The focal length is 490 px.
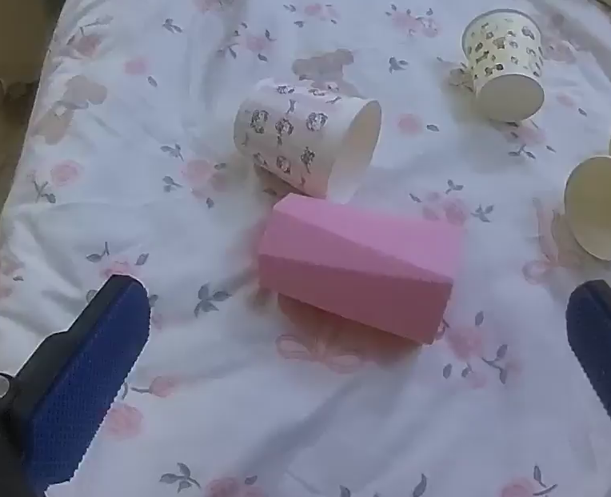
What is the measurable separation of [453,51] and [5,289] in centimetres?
39.8

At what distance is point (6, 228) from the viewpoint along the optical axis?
0.270m

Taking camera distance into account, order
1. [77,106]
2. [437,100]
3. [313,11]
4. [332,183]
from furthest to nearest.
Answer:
[313,11]
[437,100]
[77,106]
[332,183]

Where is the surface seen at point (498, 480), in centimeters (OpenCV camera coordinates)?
(9.7, 12.9, 22.9)

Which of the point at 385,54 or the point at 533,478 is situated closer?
the point at 533,478

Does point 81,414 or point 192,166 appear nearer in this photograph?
point 81,414

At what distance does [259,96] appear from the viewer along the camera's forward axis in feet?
0.930

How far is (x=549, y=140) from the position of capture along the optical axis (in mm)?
354

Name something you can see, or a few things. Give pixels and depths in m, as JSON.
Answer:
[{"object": "floral bed sheet", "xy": [323, 493], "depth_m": 0.224}, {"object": "cartoon-print cup", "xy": [305, 134], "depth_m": 0.267}, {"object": "bear-print cup", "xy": [501, 63], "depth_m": 0.320}, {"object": "pink faceted cup", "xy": [360, 276], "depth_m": 0.235}]

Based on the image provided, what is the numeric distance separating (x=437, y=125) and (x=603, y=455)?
26.0 cm

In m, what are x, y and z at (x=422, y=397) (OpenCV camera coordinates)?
(0.061, 0.083, 0.255)

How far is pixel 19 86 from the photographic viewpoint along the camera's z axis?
0.926 m

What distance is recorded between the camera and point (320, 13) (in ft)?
1.328

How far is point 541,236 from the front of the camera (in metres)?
0.309

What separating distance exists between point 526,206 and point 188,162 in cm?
23.4

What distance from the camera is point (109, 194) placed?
287mm

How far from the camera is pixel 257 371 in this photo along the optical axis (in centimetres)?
25.5

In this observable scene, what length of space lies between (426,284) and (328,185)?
0.082 m
